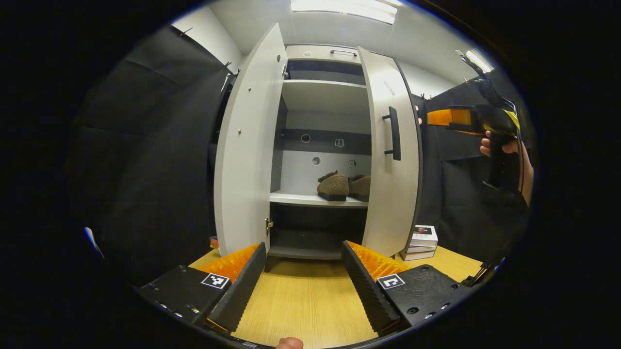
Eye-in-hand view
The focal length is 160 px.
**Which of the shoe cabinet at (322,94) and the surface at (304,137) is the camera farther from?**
the surface at (304,137)

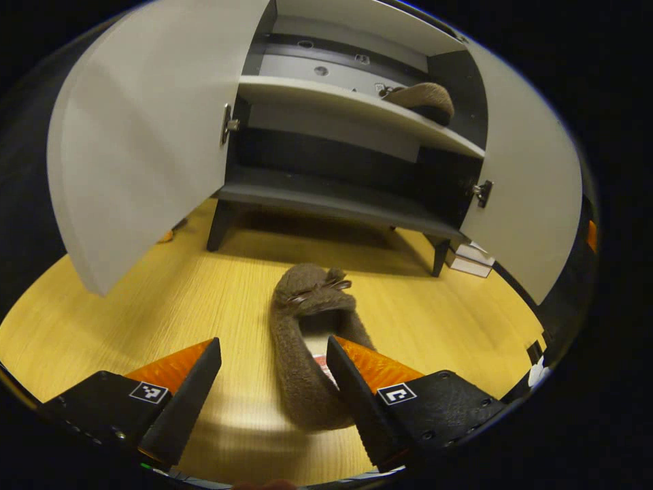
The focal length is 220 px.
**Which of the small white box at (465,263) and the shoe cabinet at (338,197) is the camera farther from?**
the small white box

